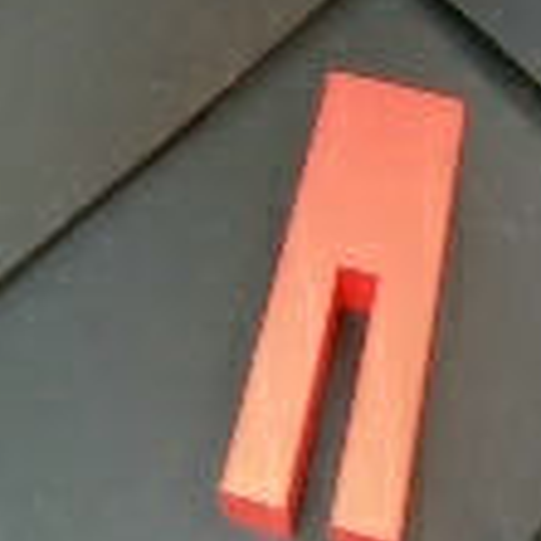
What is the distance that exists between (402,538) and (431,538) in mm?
21

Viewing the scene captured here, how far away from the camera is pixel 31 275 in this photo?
34.3 cm

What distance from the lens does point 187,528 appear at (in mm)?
292

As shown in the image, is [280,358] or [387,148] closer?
[280,358]

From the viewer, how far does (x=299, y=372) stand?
0.285 metres

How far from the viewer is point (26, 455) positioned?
311mm

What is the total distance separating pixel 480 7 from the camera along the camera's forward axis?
1.191 ft

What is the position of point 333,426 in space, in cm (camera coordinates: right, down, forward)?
(2.5, 4.5, 30.1)

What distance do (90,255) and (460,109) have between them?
0.168 meters

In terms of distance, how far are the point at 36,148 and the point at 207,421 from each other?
0.373ft

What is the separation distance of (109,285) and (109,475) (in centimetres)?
6.3

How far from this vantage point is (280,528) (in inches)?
11.00

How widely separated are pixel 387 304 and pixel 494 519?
2.79 inches

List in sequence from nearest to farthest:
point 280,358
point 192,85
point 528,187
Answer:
point 280,358 < point 528,187 < point 192,85

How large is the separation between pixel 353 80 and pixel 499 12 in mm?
83

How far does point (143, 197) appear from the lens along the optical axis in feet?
1.163

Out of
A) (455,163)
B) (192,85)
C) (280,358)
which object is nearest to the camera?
(280,358)

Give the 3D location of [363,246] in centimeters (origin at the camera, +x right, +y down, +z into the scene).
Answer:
(3.7, -0.7, 30.3)

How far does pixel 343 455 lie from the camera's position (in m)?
0.271

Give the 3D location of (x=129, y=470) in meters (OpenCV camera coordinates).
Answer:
(-0.052, 0.056, 0.304)

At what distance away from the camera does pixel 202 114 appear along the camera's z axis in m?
0.370

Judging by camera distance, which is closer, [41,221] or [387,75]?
[41,221]

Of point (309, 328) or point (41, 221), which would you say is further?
point (41, 221)
